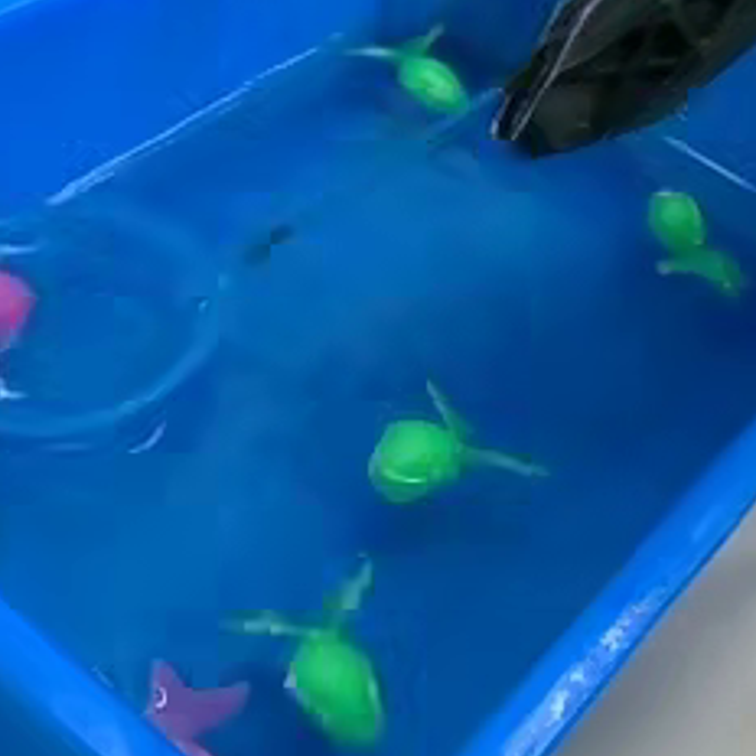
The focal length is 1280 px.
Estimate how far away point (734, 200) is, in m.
0.37
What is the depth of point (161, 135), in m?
0.33
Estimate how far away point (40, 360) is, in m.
0.29
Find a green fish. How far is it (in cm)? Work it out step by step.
Pixel: (334, 679)
Opposite edges: (316, 624), (373, 744)
Span in the image = sqrt((373 - 316)**2 + (744 - 624)**2) = 133 px
Physical span ~ 2.7 cm
Distance = focal length * physical span / span in the image = 1280 * 2.7 / 133 = 26.0 cm
